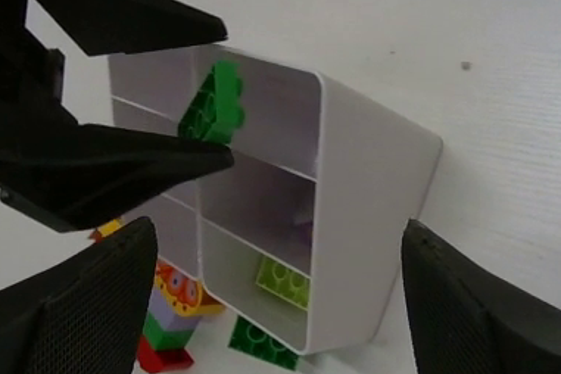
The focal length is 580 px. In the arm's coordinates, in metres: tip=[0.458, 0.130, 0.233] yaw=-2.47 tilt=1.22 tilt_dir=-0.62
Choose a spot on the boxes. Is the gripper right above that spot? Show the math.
Boxes: pixel (376, 190)
Where the gripper would land: (533, 275)
Offset right in the image ≈ -0.062 m
Offset up in the image ≈ 0.044 m
Image right, in the arm's axes = (cos(yaw), sin(yaw)) = (cos(-2.47), sin(-2.47)) = (-0.783, -0.622)
Image up, in the arm's axes = (-sin(yaw), cos(yaw)) = (0.622, -0.783)
Move = offset right × image right + offset up × image up = -0.062 × (-0.783, -0.622) + 0.044 × (0.622, -0.783) = (0.076, 0.004) m
Goal = tip + move = (0.458, 0.130) + (0.076, 0.004) = (0.534, 0.134) m
Distance to move = √(0.076² + 0.004²) = 0.076 m
Lined up (within 0.02 m)? 0.076 ≥ 0.02, so no
